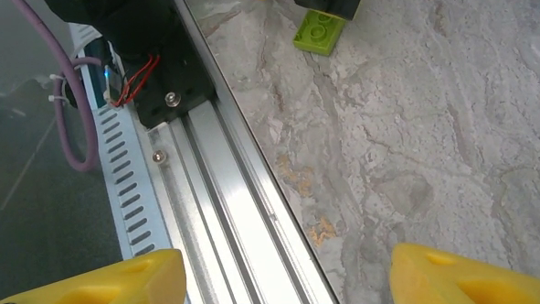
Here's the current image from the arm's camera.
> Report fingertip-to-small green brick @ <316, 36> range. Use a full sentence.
Right now, the small green brick @ <316, 36> is 23.1 cm from the gripper tips.
